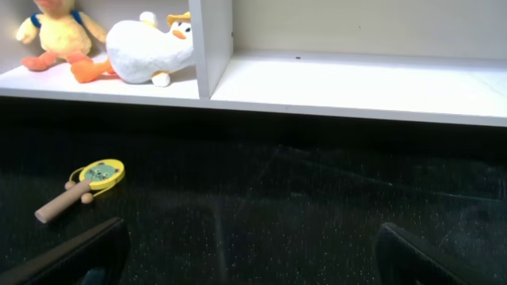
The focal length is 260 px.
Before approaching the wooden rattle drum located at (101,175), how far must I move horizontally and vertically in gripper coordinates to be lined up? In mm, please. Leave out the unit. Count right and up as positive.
[-189, -109]
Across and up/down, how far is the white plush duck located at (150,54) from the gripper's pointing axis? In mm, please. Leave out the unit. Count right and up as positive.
[-125, 23]
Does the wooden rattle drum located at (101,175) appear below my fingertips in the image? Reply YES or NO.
NO
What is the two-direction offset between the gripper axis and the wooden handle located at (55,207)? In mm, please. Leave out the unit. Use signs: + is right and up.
[-210, -113]
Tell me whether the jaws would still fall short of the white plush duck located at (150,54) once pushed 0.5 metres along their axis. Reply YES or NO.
NO
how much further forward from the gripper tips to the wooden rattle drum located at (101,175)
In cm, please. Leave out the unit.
18.4
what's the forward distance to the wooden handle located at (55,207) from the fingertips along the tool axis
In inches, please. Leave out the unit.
5.2
